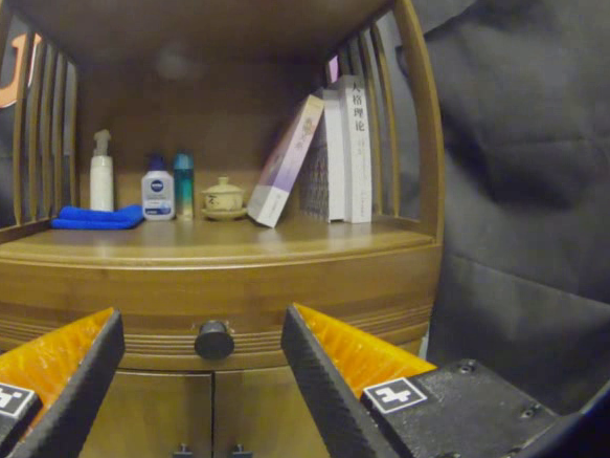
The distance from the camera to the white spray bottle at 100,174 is 56.8cm.
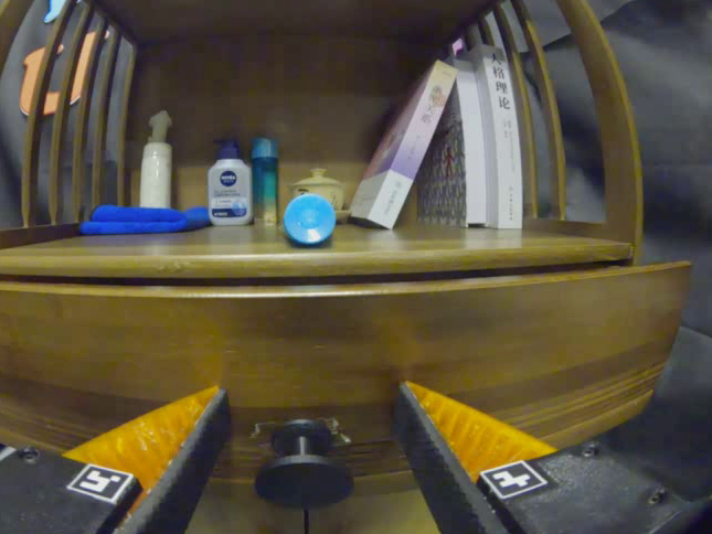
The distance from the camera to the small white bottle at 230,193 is 46.5cm.
